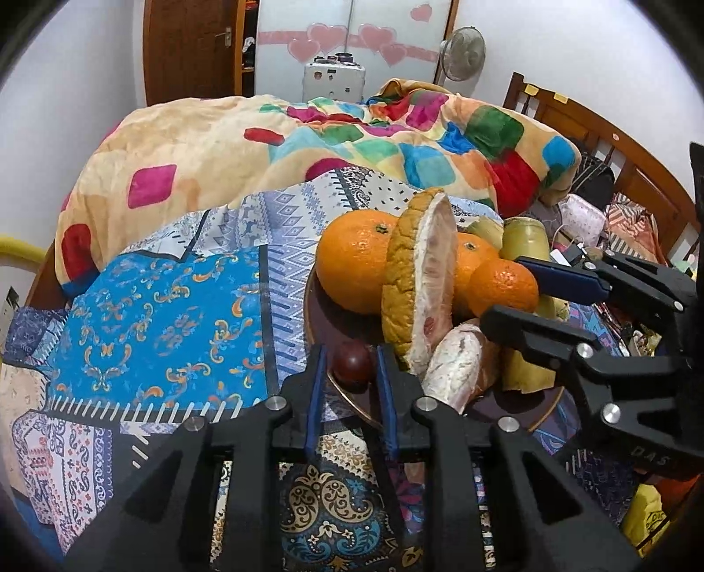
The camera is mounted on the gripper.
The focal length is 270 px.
Query: Along the viewing direction, how far away is the point at (x=507, y=250)? Reply in plain English.
Result: Maybe 15.1 cm.
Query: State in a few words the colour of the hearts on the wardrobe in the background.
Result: Pale pink
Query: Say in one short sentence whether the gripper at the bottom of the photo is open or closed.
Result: The gripper is partly open, with its jaws on either side of a small round fruit.
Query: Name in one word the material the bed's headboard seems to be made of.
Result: Wood
